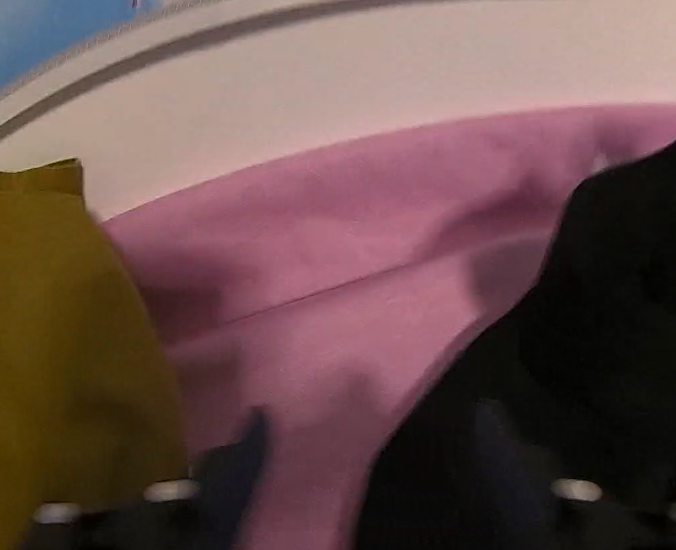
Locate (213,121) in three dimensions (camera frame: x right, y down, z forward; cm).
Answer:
(-7.5, -9.1, 22.3)

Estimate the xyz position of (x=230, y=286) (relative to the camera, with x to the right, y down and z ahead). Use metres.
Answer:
(-0.066, 0.006, 0.245)

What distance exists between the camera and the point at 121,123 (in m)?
0.20

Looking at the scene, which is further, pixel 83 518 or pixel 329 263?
pixel 329 263

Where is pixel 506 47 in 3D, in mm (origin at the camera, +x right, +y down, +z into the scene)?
(110, -157, 231)

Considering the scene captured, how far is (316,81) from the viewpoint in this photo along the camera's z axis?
22.3 centimetres

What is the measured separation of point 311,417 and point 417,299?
79mm

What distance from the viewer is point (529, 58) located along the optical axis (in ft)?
0.79

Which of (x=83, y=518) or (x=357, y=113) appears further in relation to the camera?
(x=357, y=113)

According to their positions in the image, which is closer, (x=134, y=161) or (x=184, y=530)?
(x=184, y=530)

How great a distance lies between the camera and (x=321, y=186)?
253 millimetres

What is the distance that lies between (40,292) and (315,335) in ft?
0.42

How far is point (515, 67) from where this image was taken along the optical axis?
243mm

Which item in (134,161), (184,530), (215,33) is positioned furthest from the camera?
(134,161)

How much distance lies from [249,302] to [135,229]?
9.1 centimetres

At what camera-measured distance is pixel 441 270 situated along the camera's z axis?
0.701 ft

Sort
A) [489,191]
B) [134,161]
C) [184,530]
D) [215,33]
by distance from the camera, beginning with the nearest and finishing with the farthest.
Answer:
[184,530] → [215,33] → [134,161] → [489,191]

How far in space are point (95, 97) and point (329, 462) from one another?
0.22 meters

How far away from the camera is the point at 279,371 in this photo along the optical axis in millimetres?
185

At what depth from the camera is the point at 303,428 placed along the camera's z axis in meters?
0.17

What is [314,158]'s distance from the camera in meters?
0.24

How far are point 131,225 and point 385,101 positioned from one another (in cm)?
17.8

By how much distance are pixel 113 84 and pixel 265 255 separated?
0.14 meters
